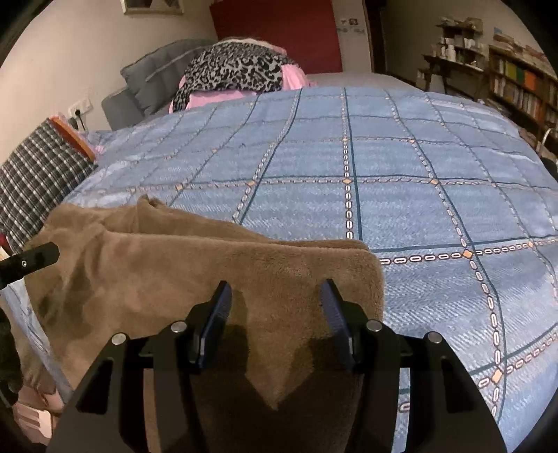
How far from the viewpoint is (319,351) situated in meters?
0.097

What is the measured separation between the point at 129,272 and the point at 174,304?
5.2cm

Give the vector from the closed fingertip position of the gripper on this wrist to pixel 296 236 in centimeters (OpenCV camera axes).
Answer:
(2.0, -3.1, 8.6)

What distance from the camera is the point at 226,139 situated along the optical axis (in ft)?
1.432

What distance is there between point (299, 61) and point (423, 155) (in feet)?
10.426

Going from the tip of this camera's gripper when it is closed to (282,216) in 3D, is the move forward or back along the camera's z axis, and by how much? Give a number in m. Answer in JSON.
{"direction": "forward", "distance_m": 0.109}

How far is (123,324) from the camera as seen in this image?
0.111 m

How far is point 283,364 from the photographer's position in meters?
0.097

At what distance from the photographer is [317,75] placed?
74.59 inches

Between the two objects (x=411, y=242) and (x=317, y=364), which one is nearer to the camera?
(x=317, y=364)

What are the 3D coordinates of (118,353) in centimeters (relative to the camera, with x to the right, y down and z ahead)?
(-5.6, 4.4, 5.1)

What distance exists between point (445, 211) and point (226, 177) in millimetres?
309

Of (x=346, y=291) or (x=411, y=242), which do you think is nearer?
(x=346, y=291)

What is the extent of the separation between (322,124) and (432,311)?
40.4 cm

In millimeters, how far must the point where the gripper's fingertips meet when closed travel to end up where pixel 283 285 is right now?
10

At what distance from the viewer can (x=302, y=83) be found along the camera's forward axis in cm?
86.8

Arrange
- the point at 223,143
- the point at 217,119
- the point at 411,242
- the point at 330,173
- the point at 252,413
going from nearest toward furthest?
the point at 252,413, the point at 411,242, the point at 330,173, the point at 223,143, the point at 217,119

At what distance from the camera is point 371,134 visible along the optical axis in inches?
13.62

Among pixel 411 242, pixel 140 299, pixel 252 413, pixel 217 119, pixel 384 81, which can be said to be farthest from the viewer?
pixel 384 81

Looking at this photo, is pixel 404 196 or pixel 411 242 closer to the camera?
pixel 411 242

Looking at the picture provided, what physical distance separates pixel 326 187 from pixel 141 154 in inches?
20.61

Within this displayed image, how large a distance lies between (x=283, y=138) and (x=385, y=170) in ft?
0.680

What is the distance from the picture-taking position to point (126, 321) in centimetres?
11.3

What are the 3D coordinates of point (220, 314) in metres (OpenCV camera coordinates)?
(-0.026, 0.039, 0.093)

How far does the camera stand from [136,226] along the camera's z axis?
23.1 cm

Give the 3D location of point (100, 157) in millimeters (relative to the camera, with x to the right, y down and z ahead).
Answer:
(-713, -300, 618)

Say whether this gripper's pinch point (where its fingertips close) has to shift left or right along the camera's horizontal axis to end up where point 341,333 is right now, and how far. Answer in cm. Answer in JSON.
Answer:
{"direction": "right", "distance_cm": 2.5}
